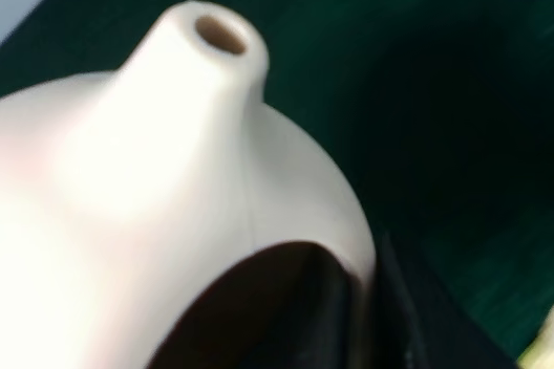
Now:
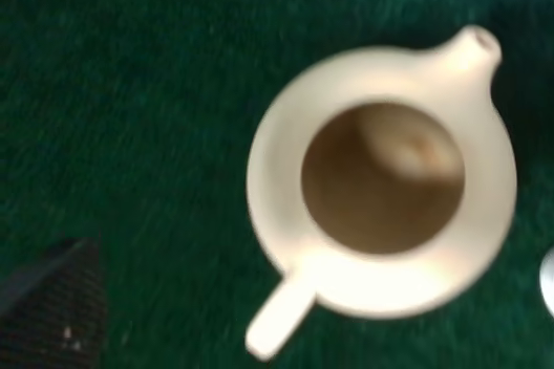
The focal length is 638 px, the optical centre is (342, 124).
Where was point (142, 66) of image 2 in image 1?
out of view
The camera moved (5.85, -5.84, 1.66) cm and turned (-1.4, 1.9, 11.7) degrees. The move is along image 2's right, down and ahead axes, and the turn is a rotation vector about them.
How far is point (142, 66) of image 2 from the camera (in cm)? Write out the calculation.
Match in image 1: out of view, so can't triangulate
Estimated depth: about 25.5 cm
